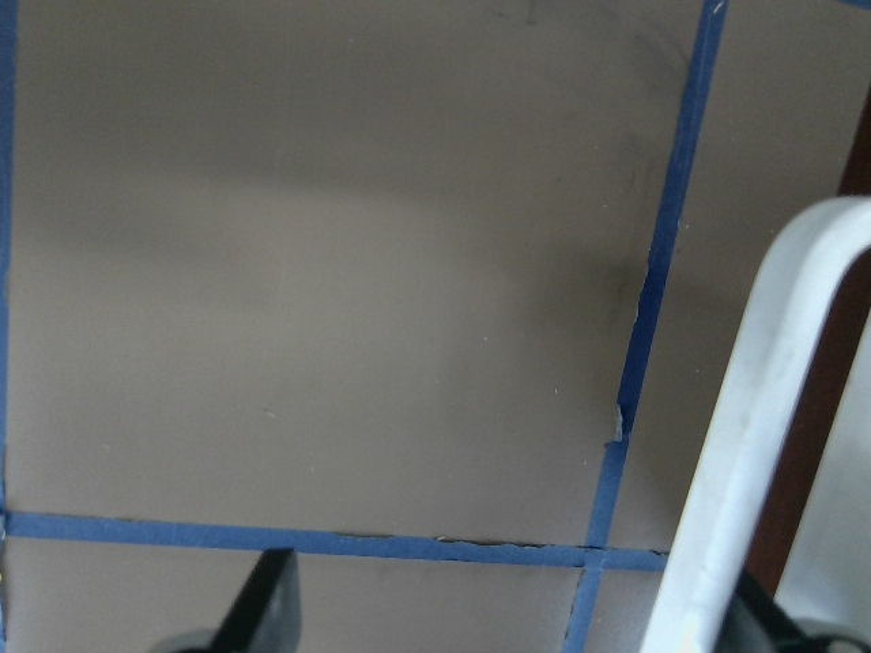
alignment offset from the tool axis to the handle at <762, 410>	62mm right, 41mm up.
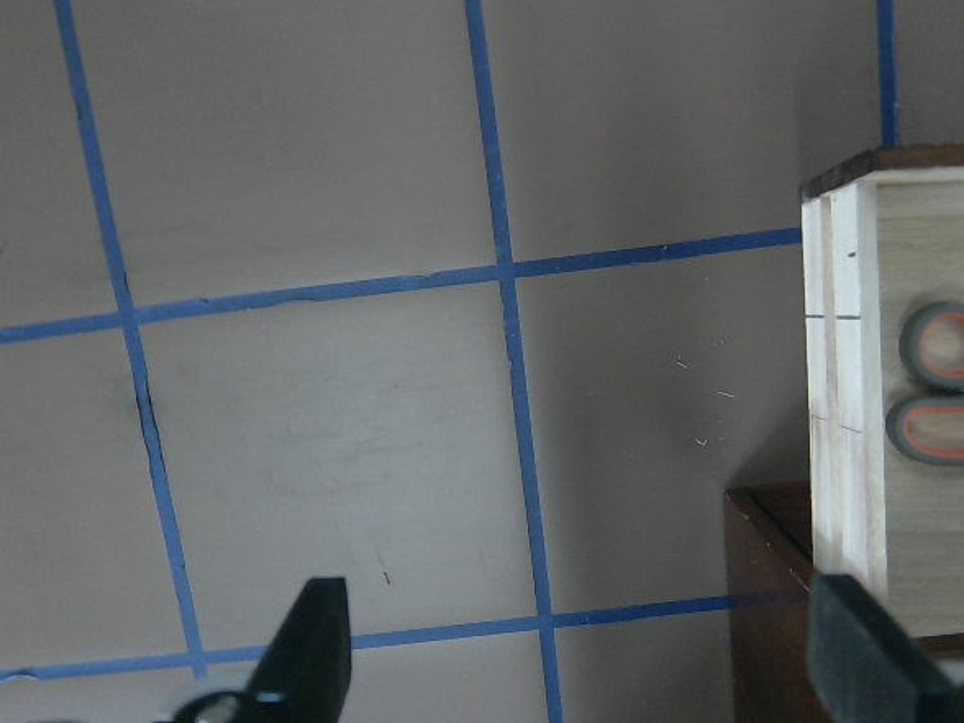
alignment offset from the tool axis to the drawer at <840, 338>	137mm right, 54mm up.
